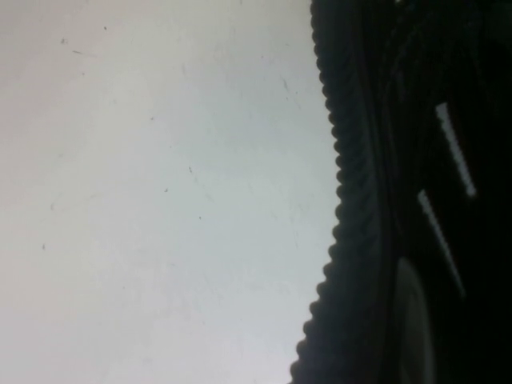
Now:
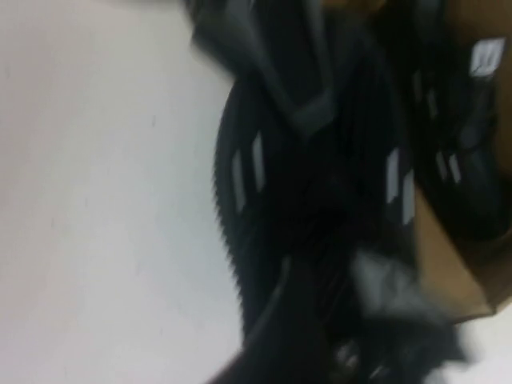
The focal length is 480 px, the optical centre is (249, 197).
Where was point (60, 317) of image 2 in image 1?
[49, 154]
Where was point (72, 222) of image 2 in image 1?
[79, 50]
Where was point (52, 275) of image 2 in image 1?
[47, 106]
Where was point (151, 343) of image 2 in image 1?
[146, 207]
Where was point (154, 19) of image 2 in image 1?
out of view
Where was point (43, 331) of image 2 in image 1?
[28, 165]
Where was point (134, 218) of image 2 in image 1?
[150, 65]
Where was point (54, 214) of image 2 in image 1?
[60, 36]
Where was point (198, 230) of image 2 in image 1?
[219, 98]
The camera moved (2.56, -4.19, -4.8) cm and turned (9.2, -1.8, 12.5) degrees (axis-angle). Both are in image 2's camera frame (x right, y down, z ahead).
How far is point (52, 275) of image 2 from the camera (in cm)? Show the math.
Match in image 1: (47, 106)
Lens distortion: small
With the camera's turn undone = (47, 106) rotated by (-9.2, 1.8, -12.5) degrees = (60, 227)
Parallax in y = 227 - 275 = -48 px
Pixels from centre = 227 - 197 = 30 px
Depth = (focal length * move down - pixels from centre * move ahead) / parallax = (480 * (-4.19) - 30 * (-4.8)) / (-48) = (-2011.2 - (-144)) / (-48) = -1867.2 / (-48) = 38.9 cm
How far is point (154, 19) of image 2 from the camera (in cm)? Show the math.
Match in image 1: out of view, so can't triangulate
Depth by eye ≈ 48.5 cm
